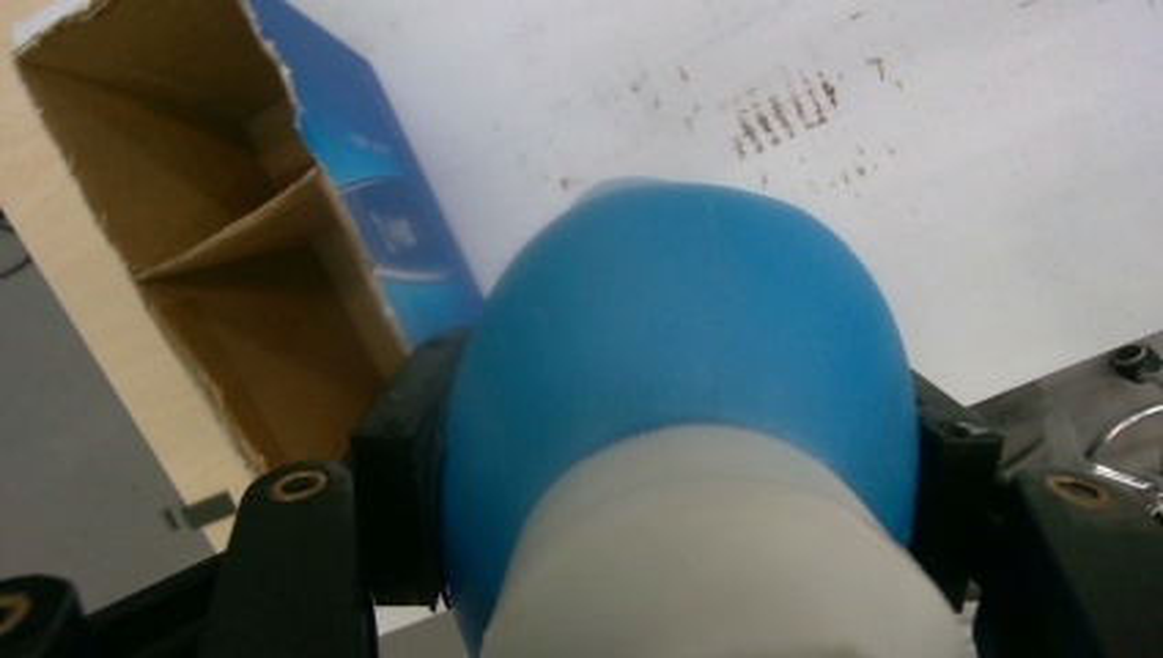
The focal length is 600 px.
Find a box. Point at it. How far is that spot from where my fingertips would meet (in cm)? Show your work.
Where the fingertips would meet: at (632, 368), depth: about 11.4 cm
Box: at (154, 78), depth: about 30.1 cm
Forward = object depth - fingertip depth = 30.1 - 11.4 = 18.7 cm
Right of the fingertips: about -22.8 cm
Down from the fingertips: about -13.6 cm
Straight-line distance = sqrt(forward^2 + right^2 + down^2) = sqrt(18.7^2 + (-22.8)^2 + (-13.6)^2) = 32.5 cm
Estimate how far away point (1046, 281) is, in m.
0.402
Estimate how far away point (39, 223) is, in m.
0.436
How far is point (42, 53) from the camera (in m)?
0.249
